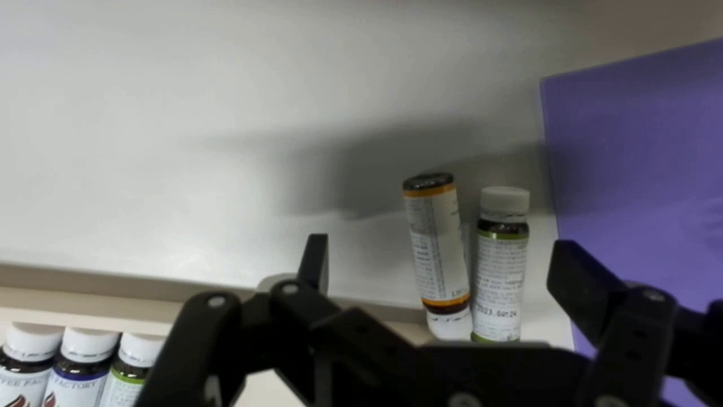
- How much more distant from the viewpoint is the point at (36, 363) than the point at (200, 345)? [centimetres] Answer in JSON.
- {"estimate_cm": 9.4}
- For the log: distance between the orange-banded bottle at (435, 243) and the green-banded bottle at (501, 276)? [centimetres] Answer in JSON.
- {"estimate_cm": 3.6}
- Estimate the distance between the camera and the green-banded bottle at (501, 276). [centimetres] Answer in JSON.
- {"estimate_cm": 19.2}
- Given 8 cm, is the point at (56, 44) nearer the camera than that? Answer in JSON.
- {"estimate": false}
- Say the depth of the orange-banded bottle at (435, 243). [centimetres] Answer in JSON.
- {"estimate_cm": 18.7}
- please estimate depth for the point at (566, 141)
[centimetres] Answer in JSON.
- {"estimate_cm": 20.7}
- What is the distance between the camera and the point at (682, 252)? [centimetres] Answer in JSON.
- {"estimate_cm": 22.3}
- Where along the depth axis is the point at (255, 223), counting from the camera? [centimetres] Answer in JSON.
- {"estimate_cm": 20.3}
